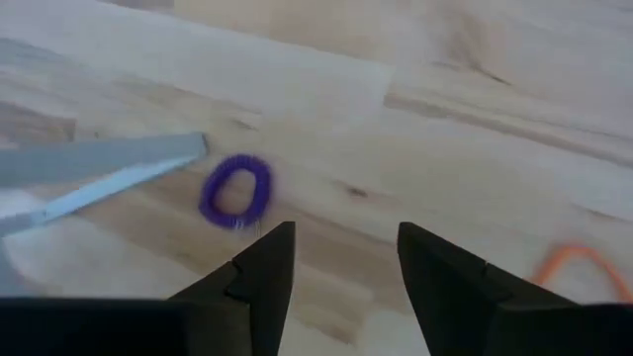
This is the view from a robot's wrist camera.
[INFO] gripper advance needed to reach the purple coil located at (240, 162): 4.2in
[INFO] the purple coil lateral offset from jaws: 2.4in left
